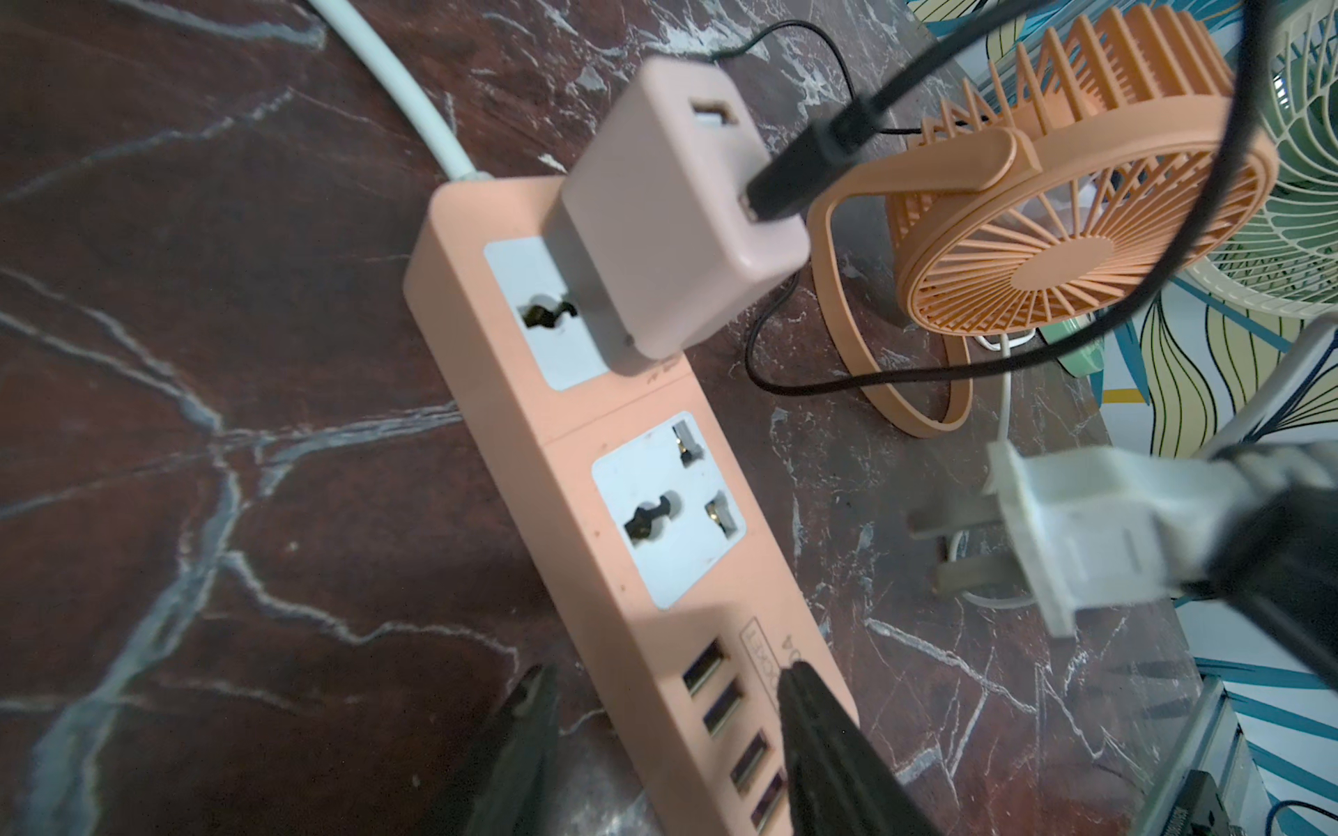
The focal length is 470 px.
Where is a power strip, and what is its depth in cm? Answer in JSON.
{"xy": [680, 605], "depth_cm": 10.4}
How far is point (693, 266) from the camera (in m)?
0.08
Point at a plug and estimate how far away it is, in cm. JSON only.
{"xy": [666, 259], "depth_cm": 8.6}
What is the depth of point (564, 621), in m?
0.12
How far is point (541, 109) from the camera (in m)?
0.16
